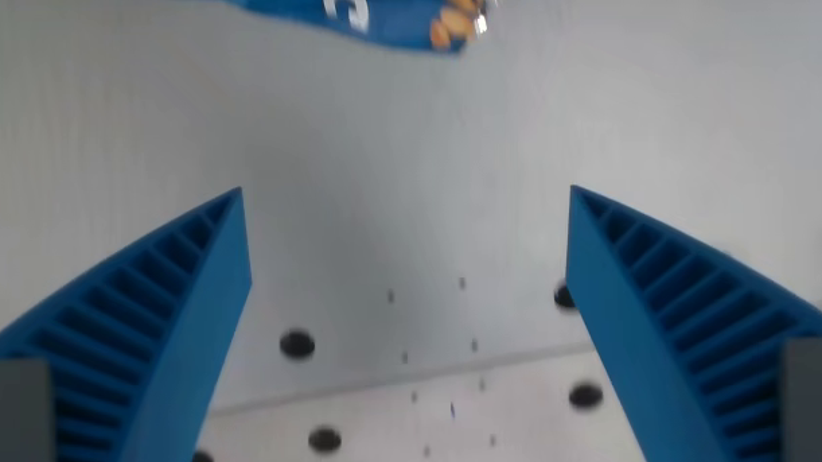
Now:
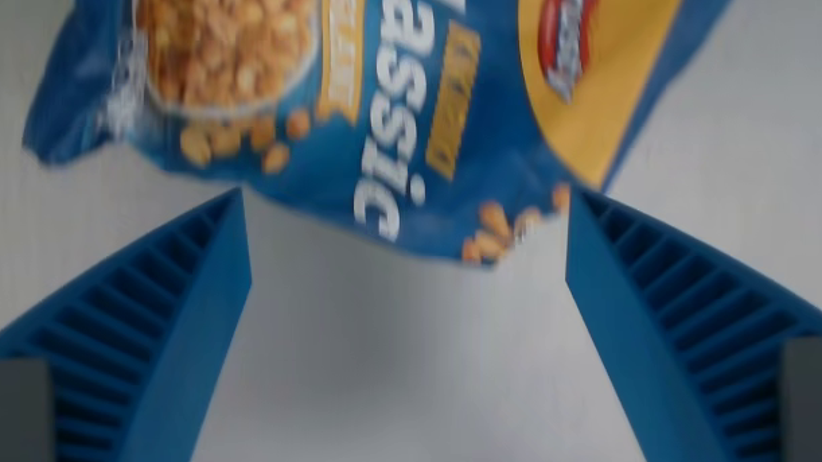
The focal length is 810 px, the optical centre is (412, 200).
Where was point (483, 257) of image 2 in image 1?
[452, 38]
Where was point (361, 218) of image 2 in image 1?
[332, 13]
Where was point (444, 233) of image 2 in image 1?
[411, 17]
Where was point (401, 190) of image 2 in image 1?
out of view
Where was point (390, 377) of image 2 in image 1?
[382, 190]
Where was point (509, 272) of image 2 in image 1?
[483, 69]
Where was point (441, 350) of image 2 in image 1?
[428, 158]
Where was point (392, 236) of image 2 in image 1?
[362, 27]
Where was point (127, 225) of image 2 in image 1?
[114, 52]
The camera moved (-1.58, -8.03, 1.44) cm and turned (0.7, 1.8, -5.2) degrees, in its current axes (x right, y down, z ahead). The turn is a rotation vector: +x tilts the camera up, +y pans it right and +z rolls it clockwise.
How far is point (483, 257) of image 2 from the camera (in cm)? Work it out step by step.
Same point in image 1: (452, 38)
Lens distortion: small
Corrected for the turn = (452, 38) rotated by (-0.7, -1.8, 5.2) degrees = (441, 52)
Shift in y = 52 - 257 = -205 px
Pixels from centre = 52 - 200 = -148 px
Depth = (focal length * move down - pixels from centre * move ahead) / shift = (810 * (-8.03) - (-148) * 1.44) / (-205) = (-6504.3 - (-213.12)) / (-205) = -6291.18 / (-205) = 30.7 cm
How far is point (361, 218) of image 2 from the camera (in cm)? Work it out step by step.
Same point in image 1: (332, 13)
Lens distortion: small
Corrected for the turn = (332, 13) rotated by (-0.7, -1.8, 5.2) degrees = (323, 15)
Shift in y = 15 - 218 = -203 px
Pixels from centre = 15 - 200 = -185 px
Depth = (focal length * move down - pixels from centre * move ahead) / shift = (810 * (-8.03) - (-185) * 1.44) / (-203) = (-6504.3 - (-266.4)) / (-203) = -6237.9 / (-203) = 30.7 cm
